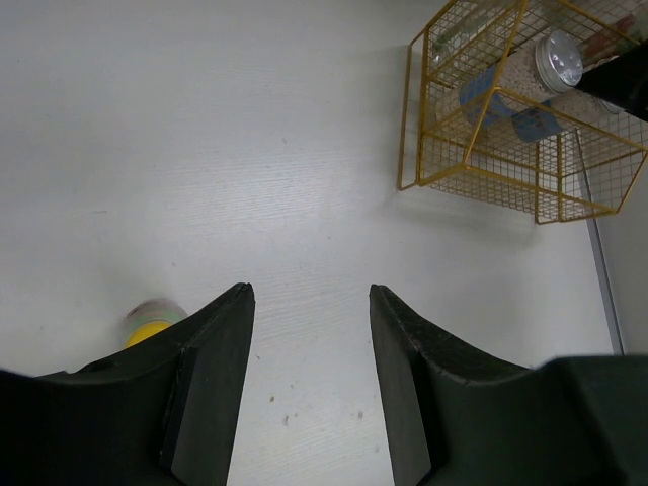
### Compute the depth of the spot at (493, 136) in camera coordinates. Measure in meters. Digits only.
0.516

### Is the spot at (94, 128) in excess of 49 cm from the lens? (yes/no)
no

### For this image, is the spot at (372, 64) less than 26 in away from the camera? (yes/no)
yes

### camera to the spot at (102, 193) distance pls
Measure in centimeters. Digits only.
37.2

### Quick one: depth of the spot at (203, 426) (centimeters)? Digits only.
8.9

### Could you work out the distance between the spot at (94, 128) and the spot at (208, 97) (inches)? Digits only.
4.5

